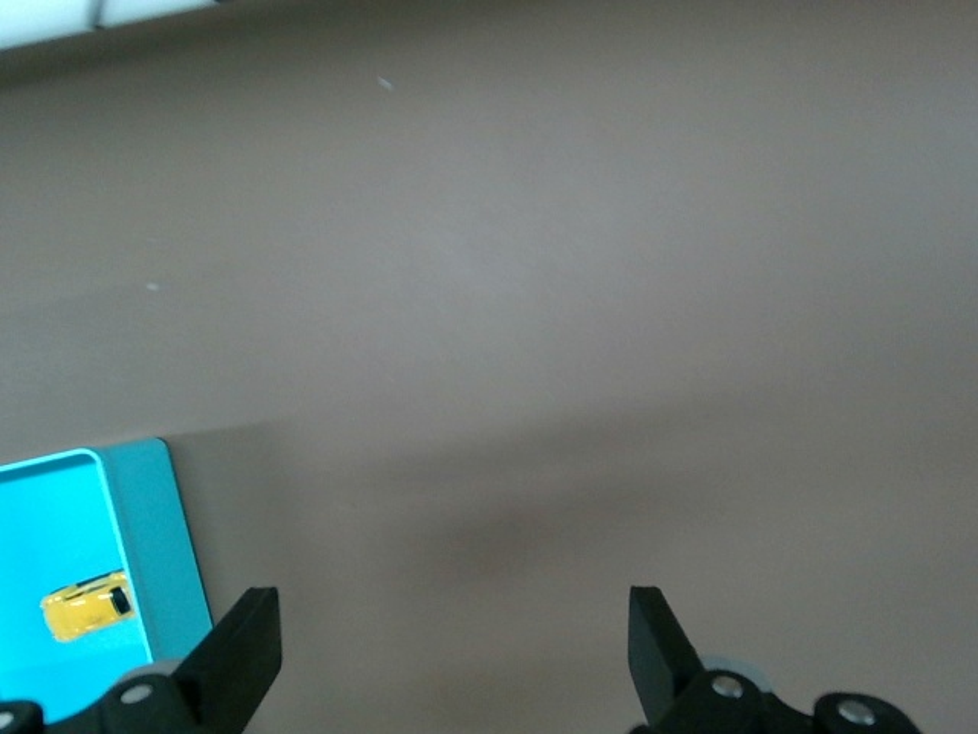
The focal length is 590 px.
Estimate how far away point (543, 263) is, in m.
0.523
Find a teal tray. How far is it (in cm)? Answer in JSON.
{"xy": [165, 528], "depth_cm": 52.4}
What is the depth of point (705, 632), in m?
0.554
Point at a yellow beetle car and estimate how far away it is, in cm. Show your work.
Location: (86, 607)
Opposite edges: (81, 585), (97, 631)
Apparent size = √((97 - 81)² + (631 - 585)²) = 49 px
Physical size ≈ 4.5 cm
Depth = focal length · physical size / apparent size = 590 · 4.5 / 49 = 54.2 cm
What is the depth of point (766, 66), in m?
0.498
